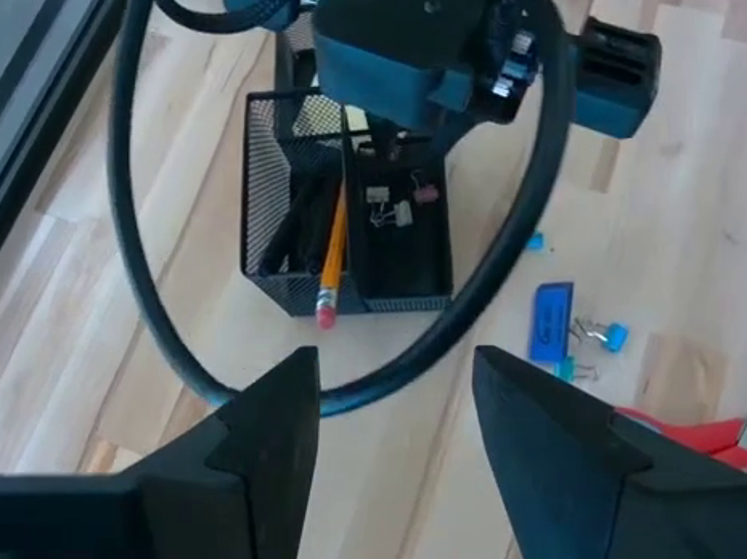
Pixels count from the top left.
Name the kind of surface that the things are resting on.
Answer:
A light wooden surface.
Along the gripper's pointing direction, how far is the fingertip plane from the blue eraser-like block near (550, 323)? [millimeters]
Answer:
About 184 mm
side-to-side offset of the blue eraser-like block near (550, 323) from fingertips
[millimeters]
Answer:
108 mm to the right
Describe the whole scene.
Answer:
A black mesh organizer holds a pencil, some dark pen-like items and a few small binder clips. To its right lie a blue block, some blue and teal binder clips, and part of a red-handled object. Dark gripper jaws reach in from the bottom, and a thick black cable loops across the view.
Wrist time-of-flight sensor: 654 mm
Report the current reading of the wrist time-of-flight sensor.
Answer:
The wrist time-of-flight sensor reads 654 mm.
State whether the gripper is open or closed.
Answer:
It is open.
